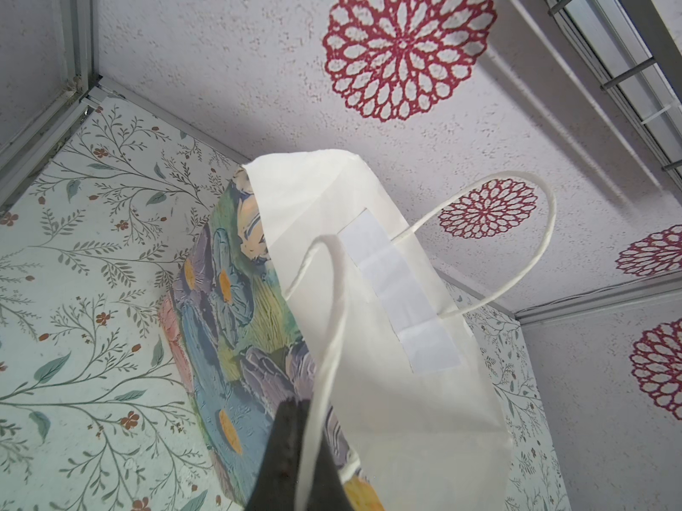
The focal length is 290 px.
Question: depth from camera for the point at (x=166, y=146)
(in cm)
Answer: The camera is 41.3 cm from the point at (x=166, y=146).

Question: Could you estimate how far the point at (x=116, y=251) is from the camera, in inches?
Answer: I'd estimate 12.4 in.

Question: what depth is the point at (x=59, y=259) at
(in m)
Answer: Somewhere near 0.276 m.

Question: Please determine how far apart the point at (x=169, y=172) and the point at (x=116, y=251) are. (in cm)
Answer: About 14.2 cm, straight-line.

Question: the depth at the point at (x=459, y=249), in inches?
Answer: Around 29.9 in.

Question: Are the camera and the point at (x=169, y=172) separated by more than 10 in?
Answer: yes

